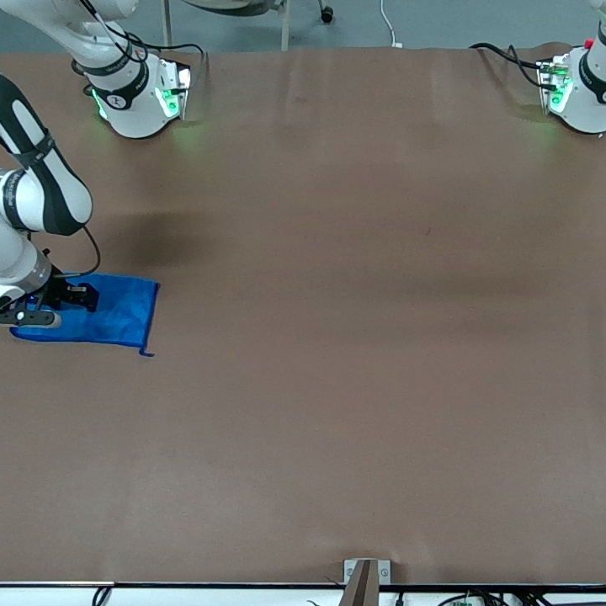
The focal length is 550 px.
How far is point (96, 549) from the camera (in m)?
0.992
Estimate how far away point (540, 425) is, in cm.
104.9
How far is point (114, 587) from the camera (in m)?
0.977
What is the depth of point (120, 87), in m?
1.166
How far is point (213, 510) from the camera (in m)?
1.012
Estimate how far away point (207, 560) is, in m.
0.978
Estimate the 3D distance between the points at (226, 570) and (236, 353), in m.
0.400
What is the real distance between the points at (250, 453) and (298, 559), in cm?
20.9
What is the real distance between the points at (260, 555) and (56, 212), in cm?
67.6
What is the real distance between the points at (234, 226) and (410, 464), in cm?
63.0
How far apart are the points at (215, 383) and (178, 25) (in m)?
2.070
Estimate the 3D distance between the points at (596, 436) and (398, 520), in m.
0.407
